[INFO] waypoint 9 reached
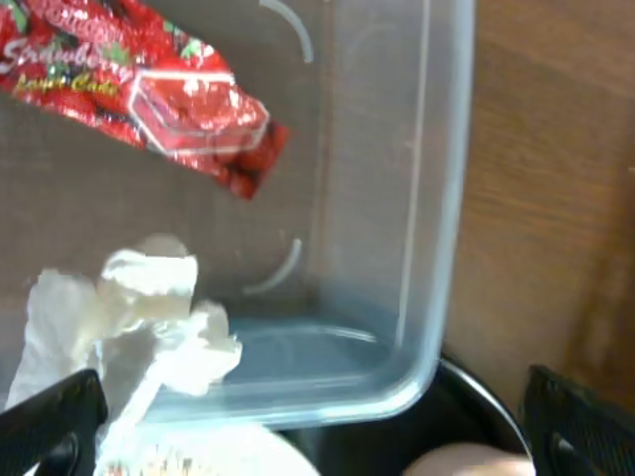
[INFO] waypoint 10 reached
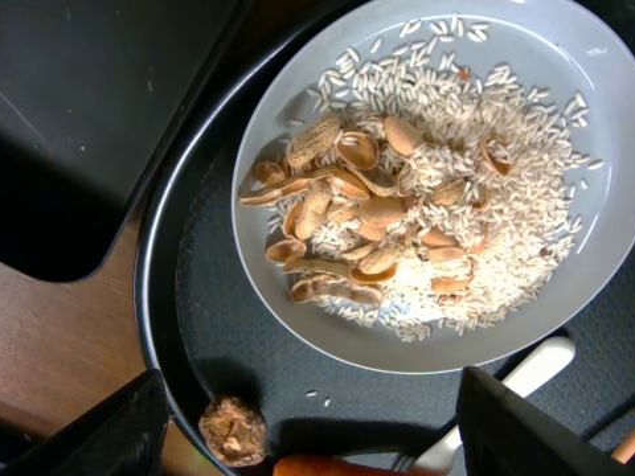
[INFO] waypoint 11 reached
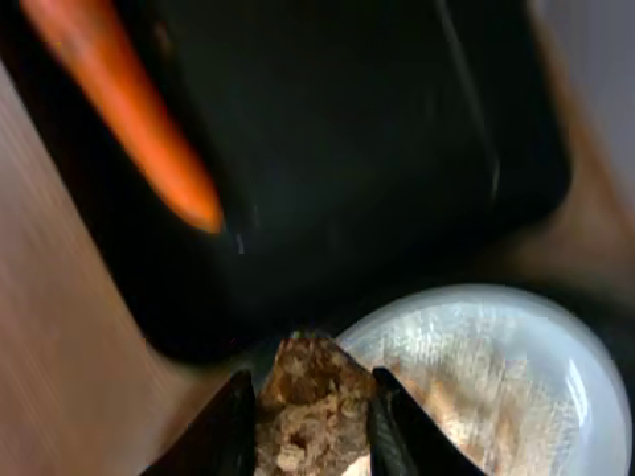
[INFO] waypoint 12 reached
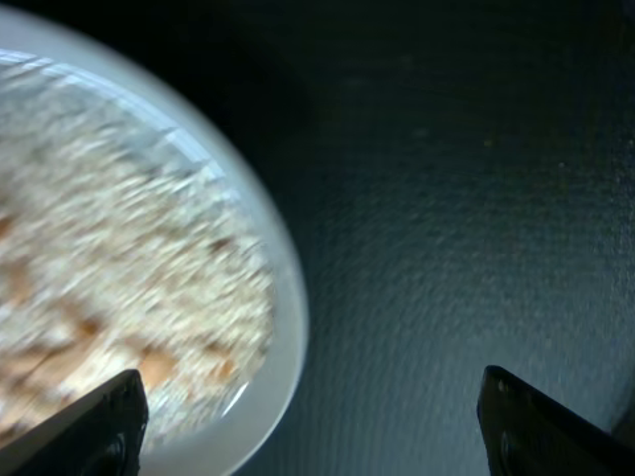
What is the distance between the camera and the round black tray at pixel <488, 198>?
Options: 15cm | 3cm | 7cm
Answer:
15cm
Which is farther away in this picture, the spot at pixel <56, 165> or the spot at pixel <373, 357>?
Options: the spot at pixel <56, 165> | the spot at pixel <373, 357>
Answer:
the spot at pixel <373, 357>
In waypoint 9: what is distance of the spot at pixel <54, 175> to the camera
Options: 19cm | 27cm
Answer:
19cm
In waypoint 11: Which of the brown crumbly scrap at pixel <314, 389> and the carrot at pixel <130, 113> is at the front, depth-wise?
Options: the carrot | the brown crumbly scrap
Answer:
the brown crumbly scrap
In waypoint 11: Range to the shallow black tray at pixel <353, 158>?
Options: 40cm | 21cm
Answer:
21cm
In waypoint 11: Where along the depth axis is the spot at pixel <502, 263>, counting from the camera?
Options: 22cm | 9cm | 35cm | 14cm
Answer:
22cm
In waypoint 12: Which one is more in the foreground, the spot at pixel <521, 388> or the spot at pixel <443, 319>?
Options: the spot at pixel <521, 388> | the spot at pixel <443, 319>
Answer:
the spot at pixel <521, 388>
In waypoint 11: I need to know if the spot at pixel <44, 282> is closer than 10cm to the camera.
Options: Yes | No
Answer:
No
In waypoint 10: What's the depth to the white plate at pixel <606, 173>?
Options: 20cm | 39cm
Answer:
20cm
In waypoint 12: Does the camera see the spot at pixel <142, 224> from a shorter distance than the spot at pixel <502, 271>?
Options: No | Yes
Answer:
Yes
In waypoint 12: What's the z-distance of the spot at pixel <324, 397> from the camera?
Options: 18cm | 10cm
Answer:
18cm
